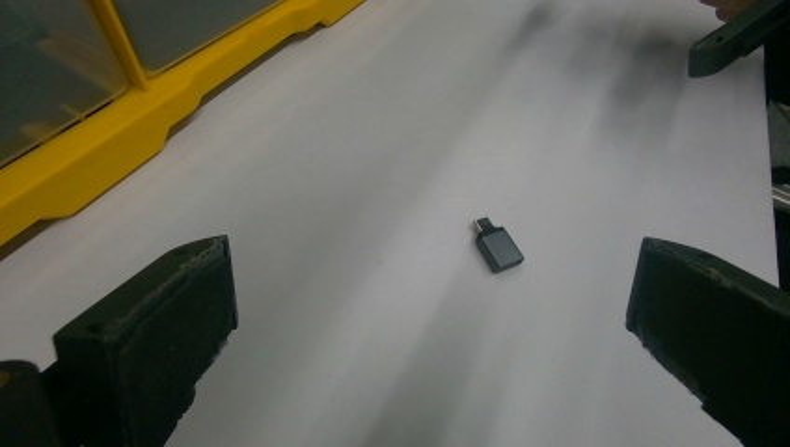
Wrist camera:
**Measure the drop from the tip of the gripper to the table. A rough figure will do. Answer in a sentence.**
The tips are 60 mm up.

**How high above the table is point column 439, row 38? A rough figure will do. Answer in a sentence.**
Its height is 0 mm.

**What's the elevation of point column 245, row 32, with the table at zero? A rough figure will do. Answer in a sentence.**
Its height is 27 mm.

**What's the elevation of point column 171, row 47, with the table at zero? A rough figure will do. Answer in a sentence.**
Its height is 37 mm.

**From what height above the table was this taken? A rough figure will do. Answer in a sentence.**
The camera is at 154 mm.

